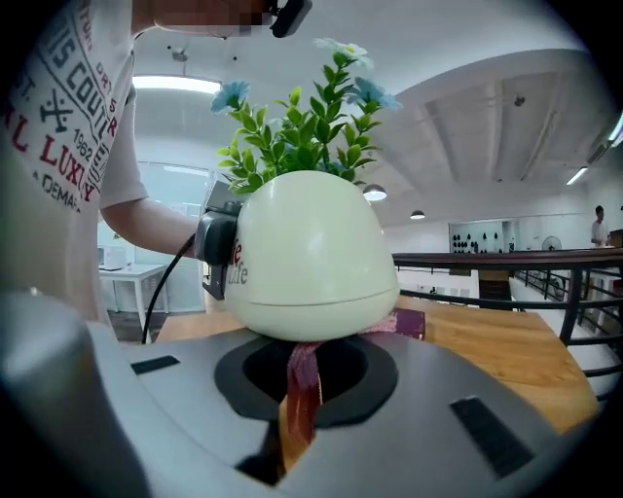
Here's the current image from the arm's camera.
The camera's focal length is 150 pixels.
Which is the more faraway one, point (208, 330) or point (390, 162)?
Point (390, 162)

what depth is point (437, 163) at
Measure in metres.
2.988 metres

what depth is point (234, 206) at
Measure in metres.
0.150 metres

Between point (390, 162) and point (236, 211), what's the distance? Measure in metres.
4.446 metres

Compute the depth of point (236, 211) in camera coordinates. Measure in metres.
0.148 metres

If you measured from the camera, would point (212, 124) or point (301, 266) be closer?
Point (301, 266)

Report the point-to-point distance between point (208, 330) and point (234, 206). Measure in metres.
0.422 metres

